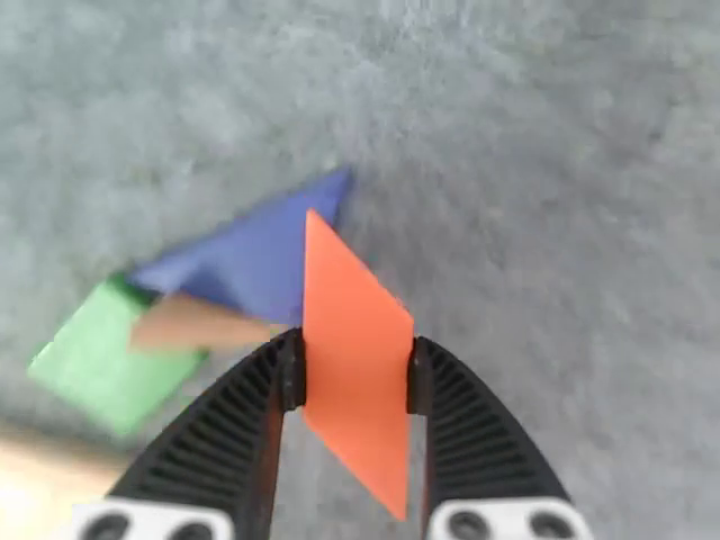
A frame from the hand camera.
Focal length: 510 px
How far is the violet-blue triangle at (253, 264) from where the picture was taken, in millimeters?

Close to 150 millimeters.

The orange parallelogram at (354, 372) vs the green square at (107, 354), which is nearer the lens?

The orange parallelogram is the nearer one.

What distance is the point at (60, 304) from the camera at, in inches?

Somewhere near 6.0 inches.

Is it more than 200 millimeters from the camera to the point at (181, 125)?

no

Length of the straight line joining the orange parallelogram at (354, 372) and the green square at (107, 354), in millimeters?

Approximately 78 millimeters.

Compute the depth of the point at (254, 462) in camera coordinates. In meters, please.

Roughly 0.085 meters from the viewpoint.

